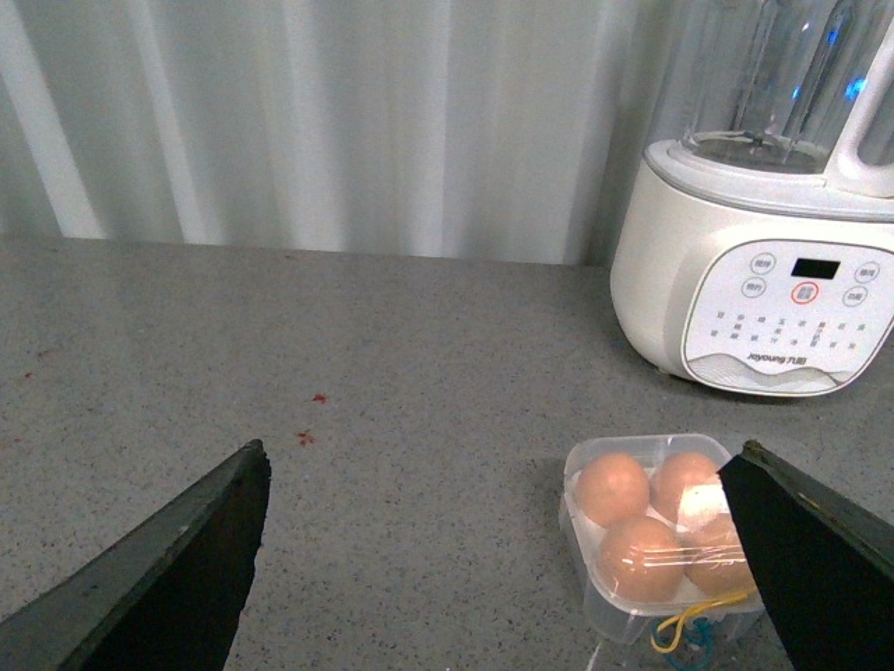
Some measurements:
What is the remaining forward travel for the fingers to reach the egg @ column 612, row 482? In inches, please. Something like 6 inches.
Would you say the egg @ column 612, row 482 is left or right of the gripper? Right, that's it.
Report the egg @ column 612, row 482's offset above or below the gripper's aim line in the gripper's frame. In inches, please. Move the gripper 6 inches down.
